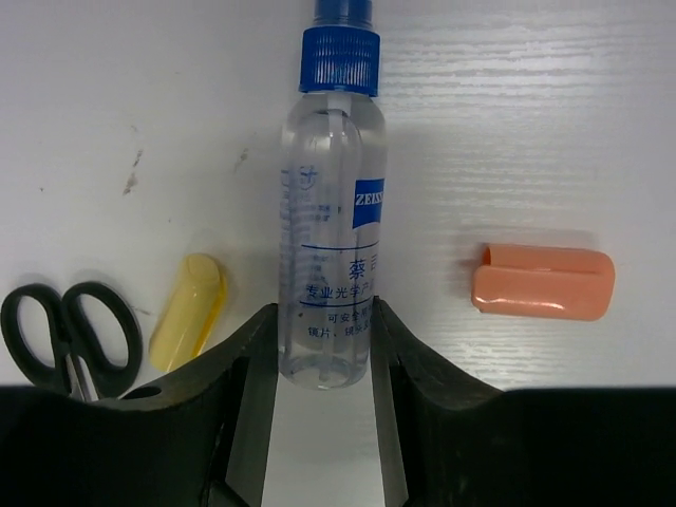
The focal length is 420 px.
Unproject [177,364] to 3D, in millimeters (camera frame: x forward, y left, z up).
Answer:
(151, 59, -39)

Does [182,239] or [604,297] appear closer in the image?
[604,297]

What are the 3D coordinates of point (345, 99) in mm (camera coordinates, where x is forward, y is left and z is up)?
(113, -2, 43)

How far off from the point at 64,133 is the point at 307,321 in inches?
4.47

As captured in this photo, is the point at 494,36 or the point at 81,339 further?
the point at 81,339

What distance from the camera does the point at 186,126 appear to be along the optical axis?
0.145 meters

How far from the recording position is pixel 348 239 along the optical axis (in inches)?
4.70

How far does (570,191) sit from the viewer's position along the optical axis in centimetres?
13.8

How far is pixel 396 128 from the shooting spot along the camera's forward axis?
139 mm

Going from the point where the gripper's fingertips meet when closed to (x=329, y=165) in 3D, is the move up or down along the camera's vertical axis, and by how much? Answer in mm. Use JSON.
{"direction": "up", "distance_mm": 44}

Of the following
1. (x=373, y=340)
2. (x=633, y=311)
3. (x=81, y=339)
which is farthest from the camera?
(x=81, y=339)

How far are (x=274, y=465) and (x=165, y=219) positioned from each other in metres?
0.115

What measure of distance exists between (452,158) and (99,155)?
0.126 metres

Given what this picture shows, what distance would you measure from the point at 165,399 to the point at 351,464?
0.133 m

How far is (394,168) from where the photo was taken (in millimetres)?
142

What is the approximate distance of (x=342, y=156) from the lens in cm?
11.2

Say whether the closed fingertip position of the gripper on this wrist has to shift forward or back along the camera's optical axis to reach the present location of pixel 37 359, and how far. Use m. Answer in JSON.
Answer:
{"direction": "forward", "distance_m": 0.030}

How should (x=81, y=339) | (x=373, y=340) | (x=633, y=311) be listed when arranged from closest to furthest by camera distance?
(x=373, y=340) → (x=633, y=311) → (x=81, y=339)

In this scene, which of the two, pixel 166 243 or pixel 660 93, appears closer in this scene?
pixel 660 93

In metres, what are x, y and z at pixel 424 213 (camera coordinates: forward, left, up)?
(0.145, -0.029, 0.015)

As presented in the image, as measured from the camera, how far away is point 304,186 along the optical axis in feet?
0.380

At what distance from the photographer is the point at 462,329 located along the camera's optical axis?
0.511ft

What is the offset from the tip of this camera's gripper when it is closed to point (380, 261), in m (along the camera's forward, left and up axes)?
(0.003, -0.020, 0.017)

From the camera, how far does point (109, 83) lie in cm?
14.4

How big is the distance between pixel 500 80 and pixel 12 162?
0.177m

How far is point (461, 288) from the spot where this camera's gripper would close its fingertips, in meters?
0.050

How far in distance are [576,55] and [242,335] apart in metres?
0.130
